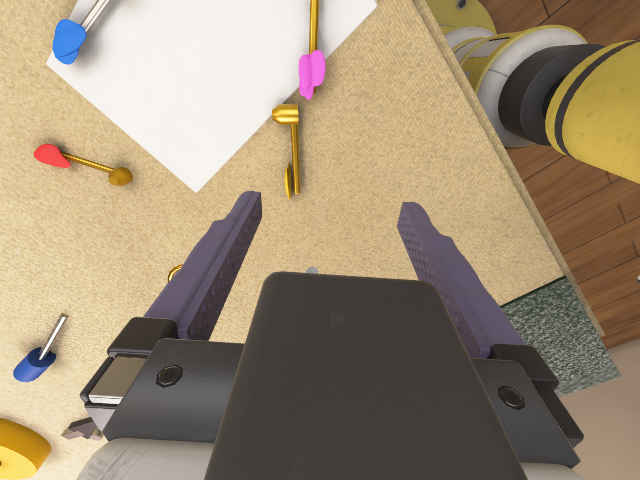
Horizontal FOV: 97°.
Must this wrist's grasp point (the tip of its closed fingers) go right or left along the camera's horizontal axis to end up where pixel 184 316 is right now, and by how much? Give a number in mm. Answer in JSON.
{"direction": "left", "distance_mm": 45}

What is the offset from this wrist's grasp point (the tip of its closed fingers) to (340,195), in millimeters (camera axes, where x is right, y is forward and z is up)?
(19, 178, 36)

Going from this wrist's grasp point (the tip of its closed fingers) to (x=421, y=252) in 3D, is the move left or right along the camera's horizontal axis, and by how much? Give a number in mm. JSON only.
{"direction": "right", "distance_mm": 39}

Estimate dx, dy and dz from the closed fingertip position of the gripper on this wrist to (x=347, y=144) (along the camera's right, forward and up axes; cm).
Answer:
(2.4, 14.6, 8.7)

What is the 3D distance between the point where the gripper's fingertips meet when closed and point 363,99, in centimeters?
17.9

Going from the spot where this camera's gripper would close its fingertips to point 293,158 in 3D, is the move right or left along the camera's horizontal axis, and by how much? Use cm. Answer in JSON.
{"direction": "left", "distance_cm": 3.6}

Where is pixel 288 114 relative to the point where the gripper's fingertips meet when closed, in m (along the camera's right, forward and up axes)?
(-0.038, 0.117, 0.107)

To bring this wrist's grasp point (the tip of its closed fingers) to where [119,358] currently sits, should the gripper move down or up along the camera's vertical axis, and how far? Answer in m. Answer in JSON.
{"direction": "down", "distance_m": 0.046}

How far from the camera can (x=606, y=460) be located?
1307mm

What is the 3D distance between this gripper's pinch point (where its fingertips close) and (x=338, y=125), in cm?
17.2

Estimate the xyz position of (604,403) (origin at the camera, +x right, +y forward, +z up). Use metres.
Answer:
(1.430, 1.431, -0.822)

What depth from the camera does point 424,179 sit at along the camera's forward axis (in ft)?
1.090

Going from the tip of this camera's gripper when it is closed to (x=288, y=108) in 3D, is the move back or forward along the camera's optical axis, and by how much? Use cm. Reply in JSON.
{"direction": "forward", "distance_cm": 11.6}

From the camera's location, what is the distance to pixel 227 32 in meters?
0.262

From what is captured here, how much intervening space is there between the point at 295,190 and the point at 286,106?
0.090 metres

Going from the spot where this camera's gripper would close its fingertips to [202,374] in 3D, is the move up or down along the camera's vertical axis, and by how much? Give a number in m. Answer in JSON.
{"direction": "down", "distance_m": 0.044}

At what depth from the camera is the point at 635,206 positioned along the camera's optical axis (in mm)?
1114

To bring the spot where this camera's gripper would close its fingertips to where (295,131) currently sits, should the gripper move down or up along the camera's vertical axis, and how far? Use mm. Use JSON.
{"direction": "up", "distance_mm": 96}
